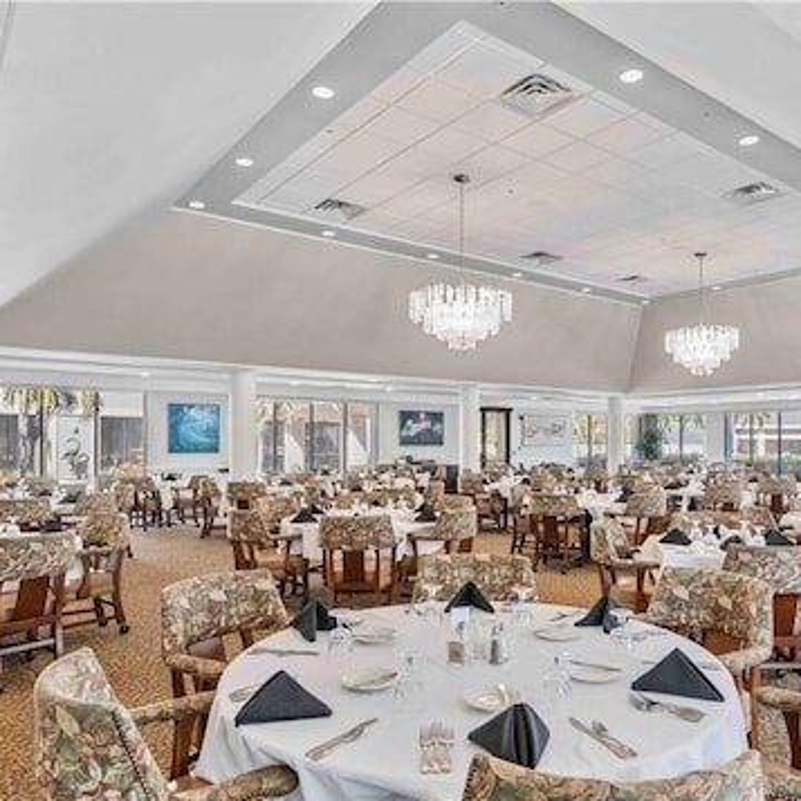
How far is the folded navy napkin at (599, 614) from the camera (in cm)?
308.2
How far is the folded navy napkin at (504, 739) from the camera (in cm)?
184.7
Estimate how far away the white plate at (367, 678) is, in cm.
234.4
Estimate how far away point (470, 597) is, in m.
3.12
